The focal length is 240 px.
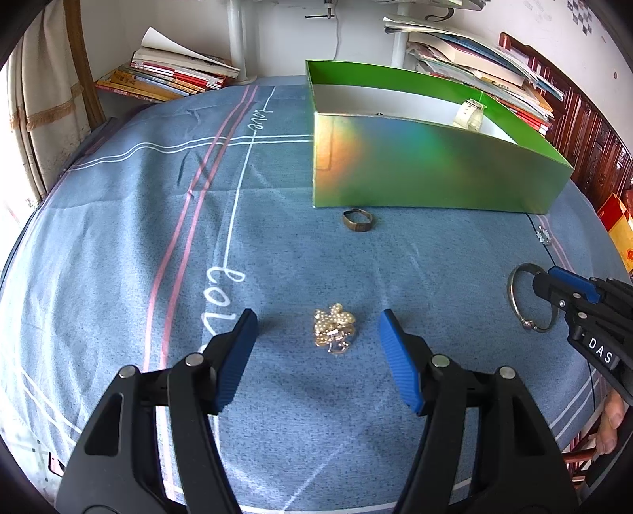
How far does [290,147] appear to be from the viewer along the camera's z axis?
22.8 cm

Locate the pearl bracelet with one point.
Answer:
(334, 330)

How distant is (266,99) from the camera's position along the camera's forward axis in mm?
319

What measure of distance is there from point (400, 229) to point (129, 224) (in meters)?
0.22

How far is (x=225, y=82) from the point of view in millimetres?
361

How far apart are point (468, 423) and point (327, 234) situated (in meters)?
0.15

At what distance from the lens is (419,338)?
8.6 centimetres

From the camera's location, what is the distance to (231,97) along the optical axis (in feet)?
1.07

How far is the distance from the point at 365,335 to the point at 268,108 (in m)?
0.32

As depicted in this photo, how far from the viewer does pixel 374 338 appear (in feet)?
0.40

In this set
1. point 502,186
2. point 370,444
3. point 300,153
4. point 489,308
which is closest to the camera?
point 370,444

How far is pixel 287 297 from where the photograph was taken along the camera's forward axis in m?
0.13

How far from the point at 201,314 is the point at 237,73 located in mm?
451

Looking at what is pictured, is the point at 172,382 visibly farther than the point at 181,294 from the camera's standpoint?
No

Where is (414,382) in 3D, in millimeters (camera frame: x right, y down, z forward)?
(31, 42, 64)

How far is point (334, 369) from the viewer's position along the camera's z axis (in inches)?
4.37

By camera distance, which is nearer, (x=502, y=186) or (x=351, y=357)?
(x=351, y=357)

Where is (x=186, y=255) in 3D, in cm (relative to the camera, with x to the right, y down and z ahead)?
(-8.8, 0.3, 14.8)
